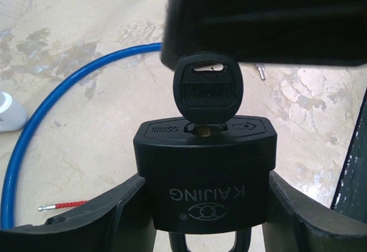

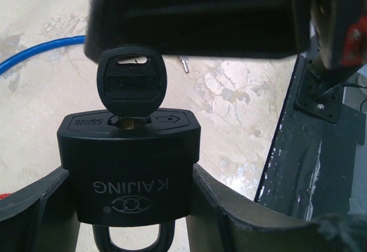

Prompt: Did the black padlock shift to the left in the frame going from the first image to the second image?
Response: yes

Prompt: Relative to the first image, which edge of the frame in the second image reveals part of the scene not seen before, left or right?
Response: right

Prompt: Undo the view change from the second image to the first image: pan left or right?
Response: right

